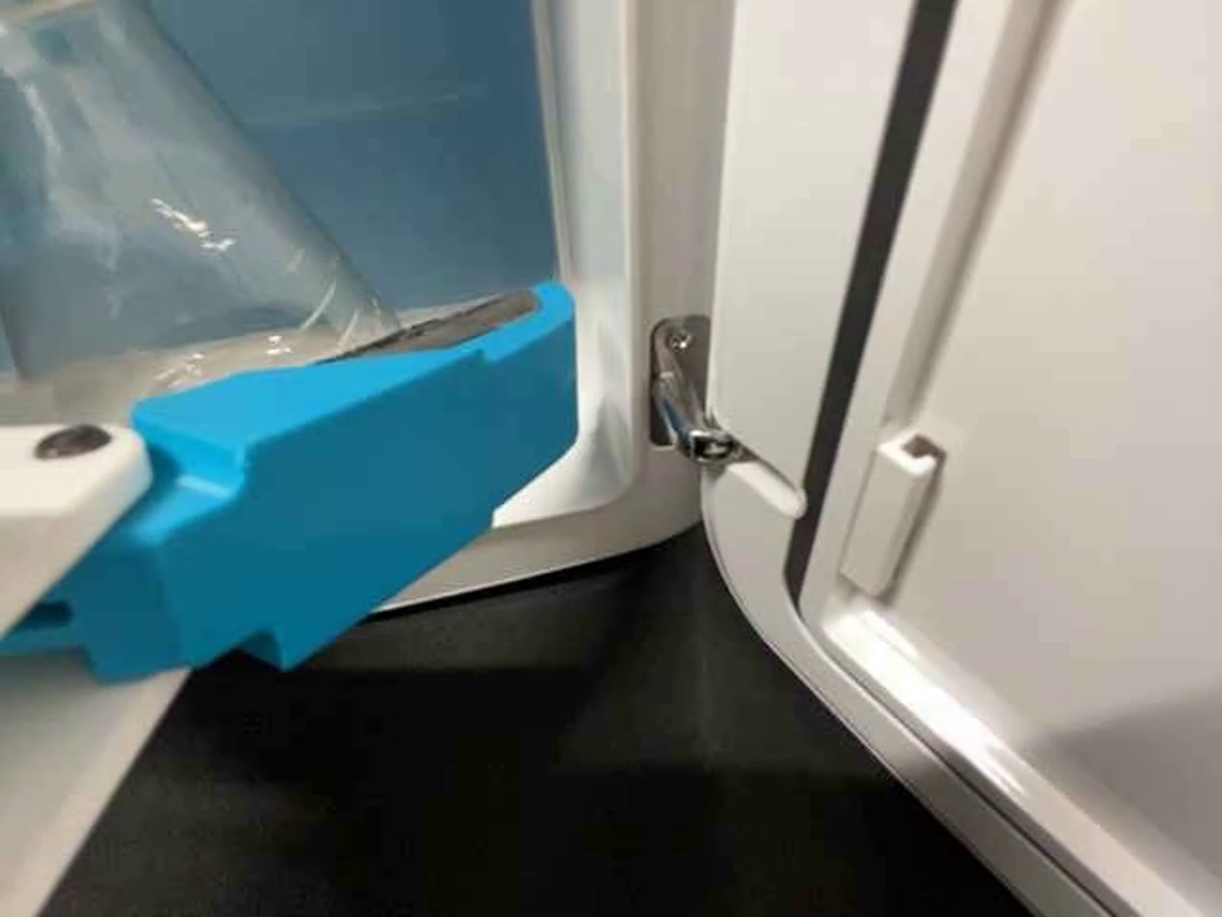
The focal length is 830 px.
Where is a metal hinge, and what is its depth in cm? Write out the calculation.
Location: (680, 339)
Edge pixels: (665, 320), (704, 465)
Span in the image = √((704 − 665)² + (465 − 320)²) = 150 px
Actual span ≈ 2.9 cm
Distance = focal length × actual span ÷ span in the image = 830 × 2.9 ÷ 150 = 16.0 cm
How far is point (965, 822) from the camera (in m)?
0.16
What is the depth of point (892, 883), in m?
0.16
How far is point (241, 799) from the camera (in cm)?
18.1
